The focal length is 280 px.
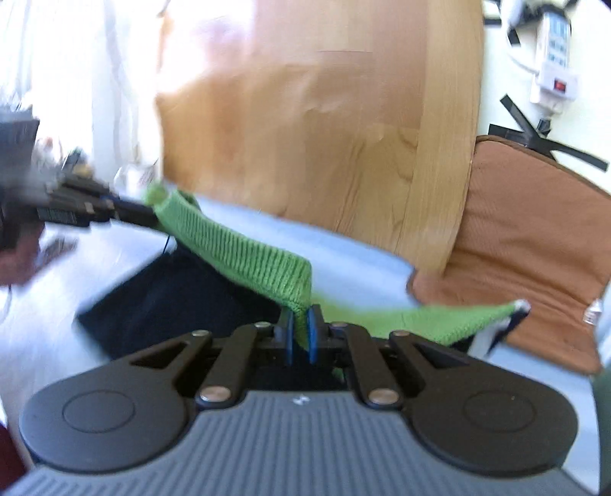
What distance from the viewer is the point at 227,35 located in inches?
18.27

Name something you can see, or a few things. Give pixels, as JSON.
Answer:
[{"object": "dark navy garment", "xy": [183, 298]}]

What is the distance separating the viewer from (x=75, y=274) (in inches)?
13.84

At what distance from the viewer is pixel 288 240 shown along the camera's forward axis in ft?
1.644

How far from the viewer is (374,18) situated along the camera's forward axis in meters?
0.341

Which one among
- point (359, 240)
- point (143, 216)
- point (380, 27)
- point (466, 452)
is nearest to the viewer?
point (466, 452)

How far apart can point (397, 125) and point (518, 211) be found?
0.241 m

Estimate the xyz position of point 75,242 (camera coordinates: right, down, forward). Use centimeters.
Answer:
(-44.6, -1.1, 43.1)

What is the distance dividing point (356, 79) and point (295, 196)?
0.869 feet

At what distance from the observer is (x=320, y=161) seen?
516 mm

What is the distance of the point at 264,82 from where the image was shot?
0.490 metres

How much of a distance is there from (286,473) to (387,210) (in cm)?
48.6

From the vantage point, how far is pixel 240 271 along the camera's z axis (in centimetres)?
16.3

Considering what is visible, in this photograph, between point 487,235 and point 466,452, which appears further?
point 487,235

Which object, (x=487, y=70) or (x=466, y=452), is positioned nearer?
(x=466, y=452)

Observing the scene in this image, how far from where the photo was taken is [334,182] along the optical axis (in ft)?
1.703

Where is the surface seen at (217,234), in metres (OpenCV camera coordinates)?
(-0.052, -0.009, 0.173)

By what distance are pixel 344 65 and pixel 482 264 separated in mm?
407
